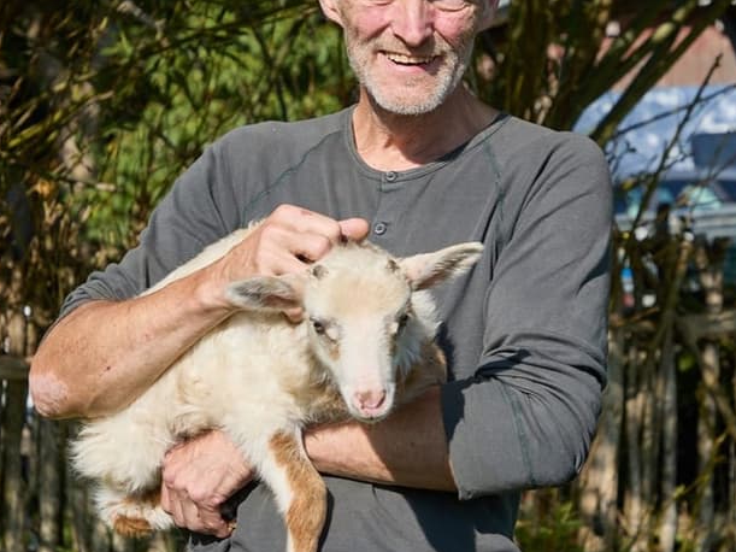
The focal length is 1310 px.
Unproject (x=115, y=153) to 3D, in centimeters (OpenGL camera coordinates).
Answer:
(-111, 54, -577)

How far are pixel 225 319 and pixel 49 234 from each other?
2.78 m

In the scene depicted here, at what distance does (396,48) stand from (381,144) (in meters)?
0.22

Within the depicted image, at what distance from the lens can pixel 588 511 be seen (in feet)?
19.5

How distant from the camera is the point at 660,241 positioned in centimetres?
612

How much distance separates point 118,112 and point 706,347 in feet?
9.63

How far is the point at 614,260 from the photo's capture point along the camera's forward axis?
584 cm

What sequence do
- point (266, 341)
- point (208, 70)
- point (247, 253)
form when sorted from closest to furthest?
point (247, 253) < point (266, 341) < point (208, 70)

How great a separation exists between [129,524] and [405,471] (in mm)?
1274

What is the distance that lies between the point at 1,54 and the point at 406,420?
3.70 meters

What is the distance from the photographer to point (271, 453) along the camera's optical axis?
272 cm

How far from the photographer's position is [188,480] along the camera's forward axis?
2726mm

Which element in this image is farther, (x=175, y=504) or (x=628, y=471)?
(x=628, y=471)

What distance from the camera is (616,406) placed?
593cm

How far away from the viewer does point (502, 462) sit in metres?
2.29

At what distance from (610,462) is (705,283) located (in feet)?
3.16

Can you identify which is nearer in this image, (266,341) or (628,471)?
(266,341)

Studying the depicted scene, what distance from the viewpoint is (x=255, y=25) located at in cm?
579

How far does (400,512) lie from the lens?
2515mm

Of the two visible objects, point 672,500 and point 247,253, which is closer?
point 247,253

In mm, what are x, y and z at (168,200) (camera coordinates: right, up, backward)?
(-449, 169, -2947)

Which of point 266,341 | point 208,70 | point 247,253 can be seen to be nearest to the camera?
point 247,253

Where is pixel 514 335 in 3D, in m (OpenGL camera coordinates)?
(0.27, -0.11, -2.41)
